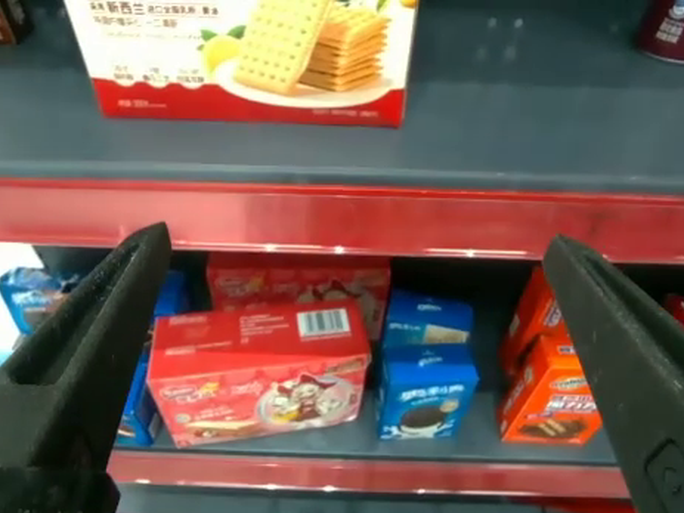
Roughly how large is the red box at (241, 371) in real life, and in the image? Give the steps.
Physical size ≈ 22.3 cm
Edges: (150, 385), (367, 354)
Apparent size = √((367 - 150)² + (385 - 354)²) = 219 px
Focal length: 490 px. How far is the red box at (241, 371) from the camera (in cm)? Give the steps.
Distance from the camera = focal length × physical size / apparent size = 490 × 22.3 / 219 = 49.9 cm
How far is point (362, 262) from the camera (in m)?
0.591
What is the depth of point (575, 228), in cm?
27.8
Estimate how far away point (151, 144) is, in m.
0.302
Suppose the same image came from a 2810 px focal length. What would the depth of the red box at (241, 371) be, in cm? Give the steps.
Distance from the camera = focal length × physical size / apparent size = 2810 × 22.3 / 219 = 286.1 cm
